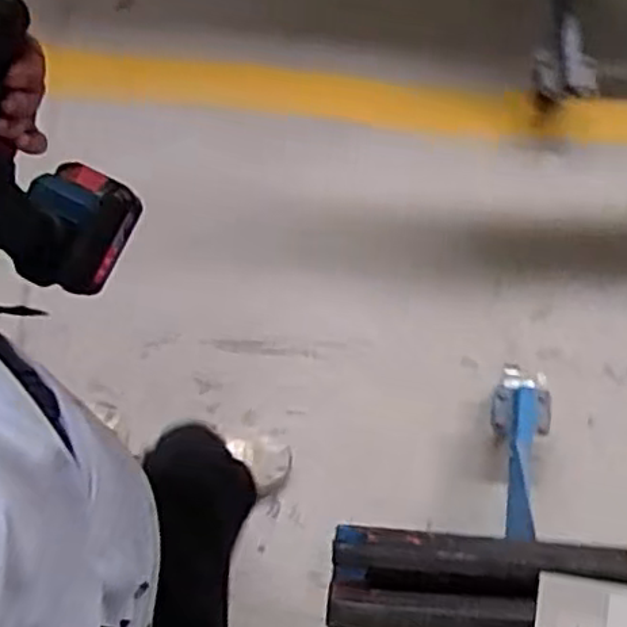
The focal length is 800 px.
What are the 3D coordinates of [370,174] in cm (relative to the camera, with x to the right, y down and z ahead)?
(12.2, -29.1, 167.9)

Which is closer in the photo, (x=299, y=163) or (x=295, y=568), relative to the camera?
(x=295, y=568)

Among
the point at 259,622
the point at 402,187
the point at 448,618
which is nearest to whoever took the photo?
the point at 448,618

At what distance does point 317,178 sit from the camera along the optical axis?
1689mm

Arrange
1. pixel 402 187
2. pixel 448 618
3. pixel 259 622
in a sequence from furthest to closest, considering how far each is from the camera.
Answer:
pixel 402 187
pixel 259 622
pixel 448 618

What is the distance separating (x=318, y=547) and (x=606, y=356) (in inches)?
26.61

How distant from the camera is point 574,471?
1558mm

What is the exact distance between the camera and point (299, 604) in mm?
1462

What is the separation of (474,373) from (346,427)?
0.897ft

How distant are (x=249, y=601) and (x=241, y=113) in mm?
993

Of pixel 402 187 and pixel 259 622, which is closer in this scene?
pixel 259 622

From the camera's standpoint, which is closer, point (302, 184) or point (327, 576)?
point (327, 576)

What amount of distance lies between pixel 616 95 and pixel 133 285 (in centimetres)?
111.7

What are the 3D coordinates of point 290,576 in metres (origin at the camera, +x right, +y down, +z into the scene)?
(-0.041, 0.490, 1.473)

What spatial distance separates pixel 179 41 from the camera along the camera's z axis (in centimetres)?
181.9

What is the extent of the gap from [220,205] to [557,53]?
76.3cm

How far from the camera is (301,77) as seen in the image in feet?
5.66

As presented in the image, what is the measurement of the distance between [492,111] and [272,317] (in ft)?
2.15

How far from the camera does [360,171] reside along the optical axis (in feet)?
5.52

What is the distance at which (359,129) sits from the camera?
169.6 cm

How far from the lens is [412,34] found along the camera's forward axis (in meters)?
1.75

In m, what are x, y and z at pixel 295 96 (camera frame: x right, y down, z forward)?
(-0.035, -0.460, 1.716)

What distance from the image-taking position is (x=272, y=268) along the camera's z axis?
1.62 metres
